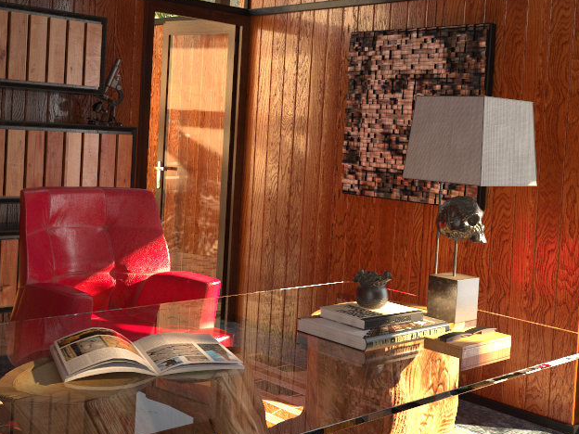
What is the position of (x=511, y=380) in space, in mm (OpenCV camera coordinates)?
(1011, 744, 3736)

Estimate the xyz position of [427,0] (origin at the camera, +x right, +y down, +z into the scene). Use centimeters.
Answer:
(69, -108, 403)

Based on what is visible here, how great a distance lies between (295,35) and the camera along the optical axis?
4778 mm

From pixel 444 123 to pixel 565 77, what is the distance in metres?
1.18

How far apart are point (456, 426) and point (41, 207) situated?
194cm

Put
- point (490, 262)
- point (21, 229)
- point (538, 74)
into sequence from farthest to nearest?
point (490, 262), point (538, 74), point (21, 229)

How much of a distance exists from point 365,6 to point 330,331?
8.13ft

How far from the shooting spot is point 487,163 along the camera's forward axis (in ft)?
8.12

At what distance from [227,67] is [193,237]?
44.6 inches

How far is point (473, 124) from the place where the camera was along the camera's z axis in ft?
8.14

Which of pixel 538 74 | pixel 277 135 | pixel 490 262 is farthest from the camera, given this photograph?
pixel 277 135

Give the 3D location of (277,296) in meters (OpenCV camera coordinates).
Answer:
(-0.04, 0.28, 2.97)

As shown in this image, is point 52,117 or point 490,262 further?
point 52,117

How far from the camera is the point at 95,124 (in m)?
4.25

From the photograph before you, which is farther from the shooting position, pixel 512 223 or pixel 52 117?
pixel 52 117

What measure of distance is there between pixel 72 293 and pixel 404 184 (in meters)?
1.89

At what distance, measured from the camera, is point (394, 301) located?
117 inches

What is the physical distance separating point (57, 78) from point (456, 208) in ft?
7.30

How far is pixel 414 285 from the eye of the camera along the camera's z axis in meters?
4.15

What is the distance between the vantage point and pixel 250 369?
6.77 feet

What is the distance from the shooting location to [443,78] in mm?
3887

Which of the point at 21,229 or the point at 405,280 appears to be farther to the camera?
the point at 405,280

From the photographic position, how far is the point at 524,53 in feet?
11.9
